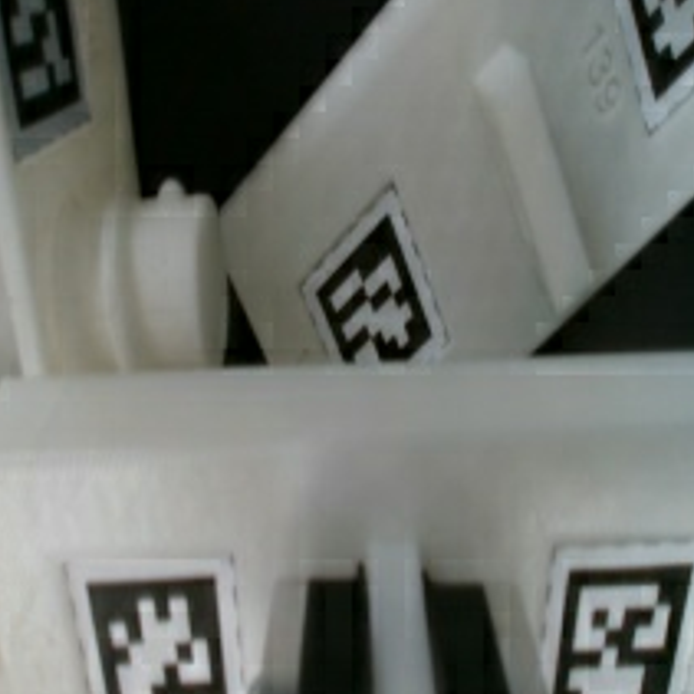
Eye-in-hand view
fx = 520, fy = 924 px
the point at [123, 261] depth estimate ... 0.098 metres
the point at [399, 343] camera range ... 0.123 metres
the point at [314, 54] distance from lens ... 0.121 metres
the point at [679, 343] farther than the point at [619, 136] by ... 0.022 metres
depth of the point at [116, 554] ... 0.072 metres
